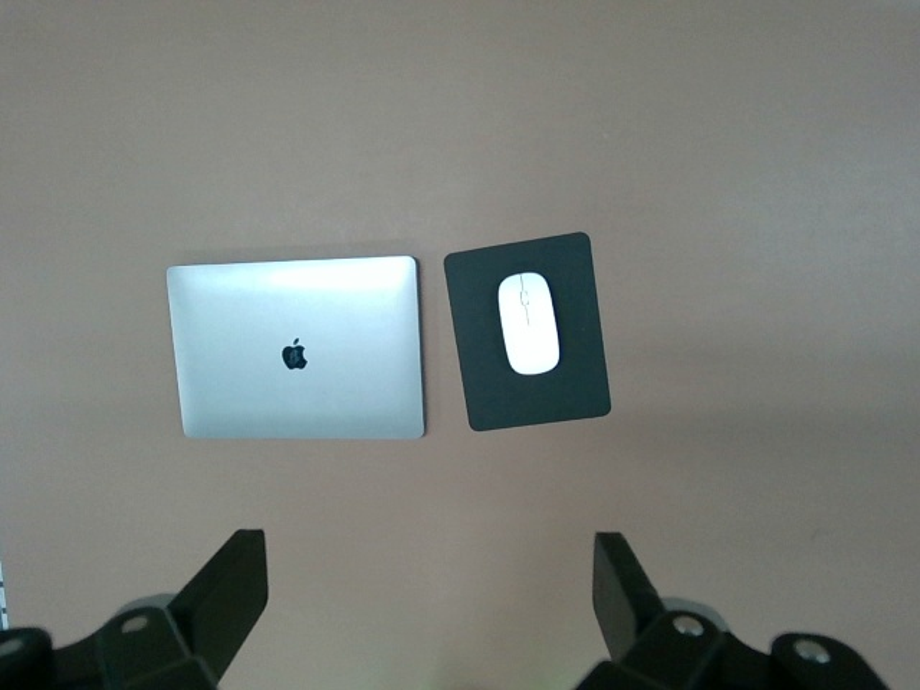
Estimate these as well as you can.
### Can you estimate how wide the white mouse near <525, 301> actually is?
60 mm

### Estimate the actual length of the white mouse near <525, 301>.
113 mm

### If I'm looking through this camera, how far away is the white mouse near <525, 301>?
611 mm

